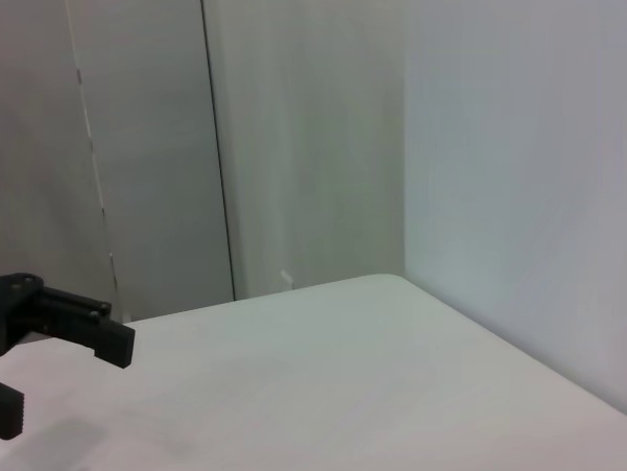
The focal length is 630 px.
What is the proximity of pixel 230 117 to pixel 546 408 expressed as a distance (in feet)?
3.696

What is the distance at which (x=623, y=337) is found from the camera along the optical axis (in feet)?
1.642

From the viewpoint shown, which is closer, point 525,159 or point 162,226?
point 525,159

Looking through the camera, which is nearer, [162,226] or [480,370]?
[480,370]

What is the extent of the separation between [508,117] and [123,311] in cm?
139.1

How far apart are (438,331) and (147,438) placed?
0.306 m

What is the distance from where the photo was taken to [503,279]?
2.051 feet

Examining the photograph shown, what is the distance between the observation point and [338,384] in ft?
1.823

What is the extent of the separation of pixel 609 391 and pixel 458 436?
0.141 metres

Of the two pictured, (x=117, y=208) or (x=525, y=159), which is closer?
(x=525, y=159)

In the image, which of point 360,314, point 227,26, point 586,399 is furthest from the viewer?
point 227,26

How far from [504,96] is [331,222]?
50.9 centimetres

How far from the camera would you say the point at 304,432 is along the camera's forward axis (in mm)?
490

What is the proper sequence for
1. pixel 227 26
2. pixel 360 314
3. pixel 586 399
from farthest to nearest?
pixel 227 26, pixel 360 314, pixel 586 399

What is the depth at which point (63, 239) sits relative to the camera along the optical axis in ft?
5.449

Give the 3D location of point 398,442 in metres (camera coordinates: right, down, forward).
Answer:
(0.063, 0.155, 0.476)

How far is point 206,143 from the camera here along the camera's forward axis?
163.1cm

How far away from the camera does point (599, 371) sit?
52.9 cm

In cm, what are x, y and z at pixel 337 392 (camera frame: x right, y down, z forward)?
(2.1, 13.5, 54.4)

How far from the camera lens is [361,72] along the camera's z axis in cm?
86.1

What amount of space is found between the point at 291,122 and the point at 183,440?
29.35 inches

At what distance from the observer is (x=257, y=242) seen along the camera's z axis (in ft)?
4.782

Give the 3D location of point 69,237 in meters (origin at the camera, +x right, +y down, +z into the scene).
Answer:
(-0.636, 0.005, 1.661)
